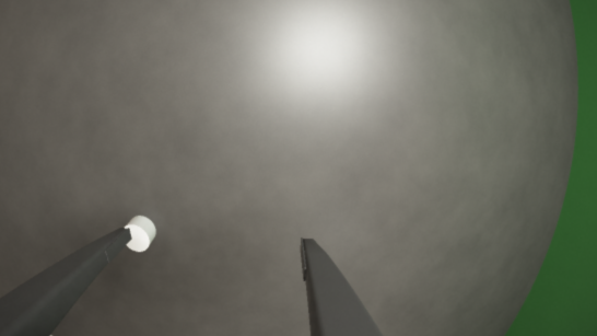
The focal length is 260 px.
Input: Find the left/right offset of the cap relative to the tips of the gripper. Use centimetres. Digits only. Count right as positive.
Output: -7.5
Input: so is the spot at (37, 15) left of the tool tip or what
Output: Yes
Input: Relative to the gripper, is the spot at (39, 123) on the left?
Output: Yes
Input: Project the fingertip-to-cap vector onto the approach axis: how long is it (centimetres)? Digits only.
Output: 4.8
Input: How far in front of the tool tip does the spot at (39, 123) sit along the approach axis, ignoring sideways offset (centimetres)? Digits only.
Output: 5.6
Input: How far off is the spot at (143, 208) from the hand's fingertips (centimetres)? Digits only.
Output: 10.4
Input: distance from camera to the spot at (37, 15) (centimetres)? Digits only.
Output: 15.6
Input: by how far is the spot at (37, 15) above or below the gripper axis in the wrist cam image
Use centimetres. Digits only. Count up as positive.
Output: 17.9
